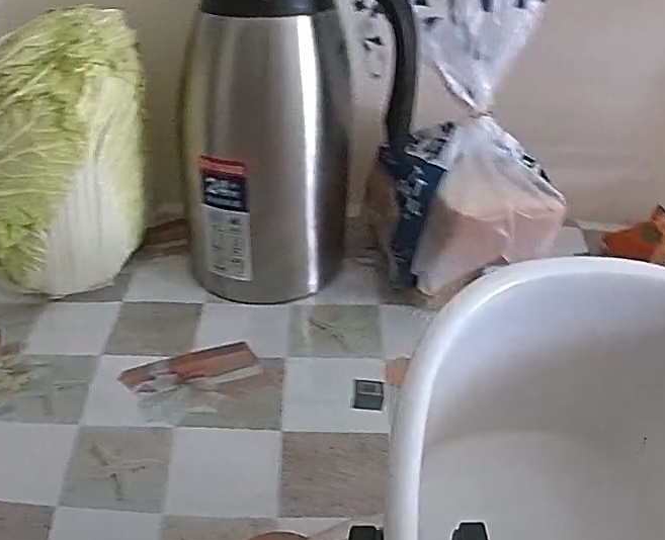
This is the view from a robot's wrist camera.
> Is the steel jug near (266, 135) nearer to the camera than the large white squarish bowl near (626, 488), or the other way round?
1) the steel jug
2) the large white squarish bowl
2) the large white squarish bowl
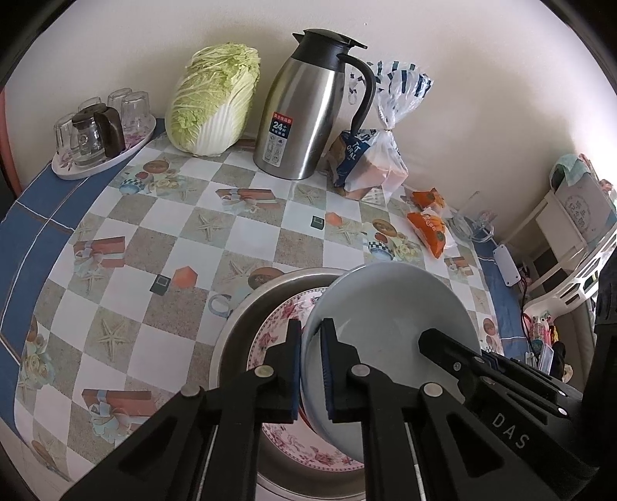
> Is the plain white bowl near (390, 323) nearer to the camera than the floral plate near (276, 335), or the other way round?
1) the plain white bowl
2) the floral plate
1) the plain white bowl
